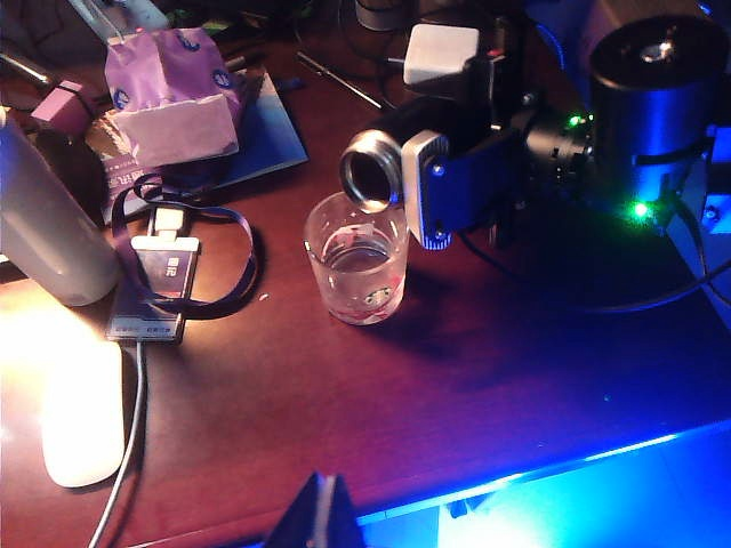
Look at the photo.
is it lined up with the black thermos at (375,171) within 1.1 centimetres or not no
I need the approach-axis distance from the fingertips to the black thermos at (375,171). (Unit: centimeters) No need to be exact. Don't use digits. twenty-six centimetres
